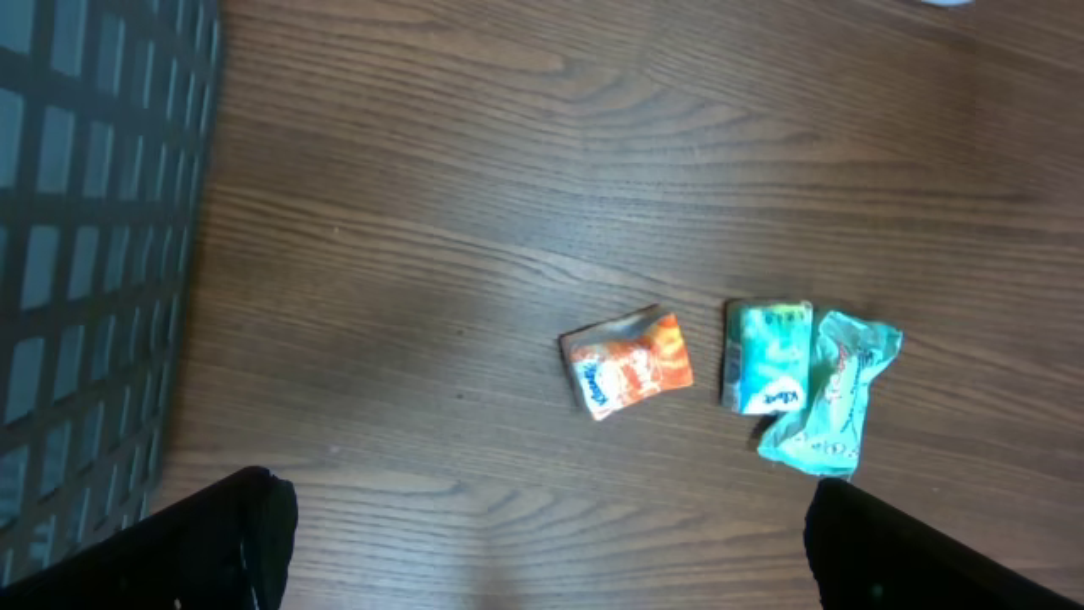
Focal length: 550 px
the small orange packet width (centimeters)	7.3
